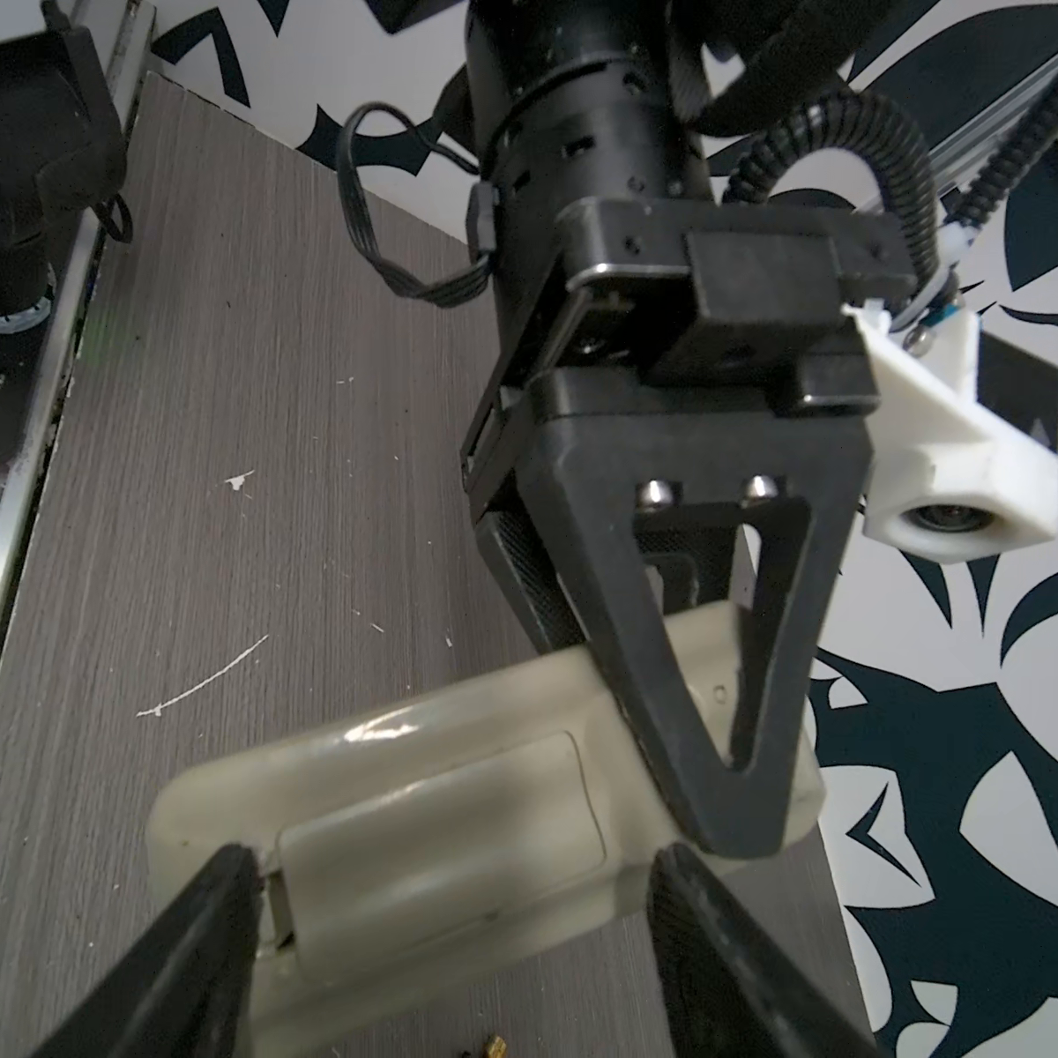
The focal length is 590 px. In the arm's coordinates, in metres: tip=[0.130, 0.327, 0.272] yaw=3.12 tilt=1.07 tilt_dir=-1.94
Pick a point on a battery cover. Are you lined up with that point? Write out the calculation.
Battery cover: at (474, 814)
Going straight down, the gripper lands at: (422, 876)
Error right in the image ~ 0.007 m
Error up in the image ~ 0.009 m
Image right, in the arm's axes = (cos(yaw), sin(yaw)) = (cos(3.12), sin(3.12)) = (-1.000, 0.022)
Image up, in the arm's axes = (-sin(yaw), cos(yaw)) = (-0.022, -1.000)
Move = error right * image right + error up * image up = 0.007 * (-1.000, 0.022) + 0.009 * (-0.022, -1.000) = (-0.007, -0.009) m
New position = tip + move = (0.130, 0.327) + (-0.007, -0.009) = (0.123, 0.318) m
Length of the move = sqrt((-0.007)**2 + (-0.009)**2) = 0.011 m
Lined up (within 0.02 m)? 0.011 < 0.02, so yes
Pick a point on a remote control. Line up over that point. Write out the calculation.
Remote control: at (429, 734)
Going straight down, the gripper lands at: (422, 876)
Error right in the image ~ -0.001 m
Error up in the image ~ 0.022 m
Image right, in the arm's axes = (cos(yaw), sin(yaw)) = (cos(3.12), sin(3.12)) = (-1.000, 0.022)
Image up, in the arm's axes = (-sin(yaw), cos(yaw)) = (-0.022, -1.000)
Move = error right * image right + error up * image up = -0.001 * (-1.000, 0.022) + 0.022 * (-0.022, -1.000) = (0.001, -0.022) m
New position = tip + move = (0.130, 0.327) + (0.001, -0.022) = (0.131, 0.305) m
Length of the move = sqrt(0.001**2 + (-0.022)**2) = 0.022 m
Lined up to begin with (within 0.02 m)? 0.022 >= 0.02, so no
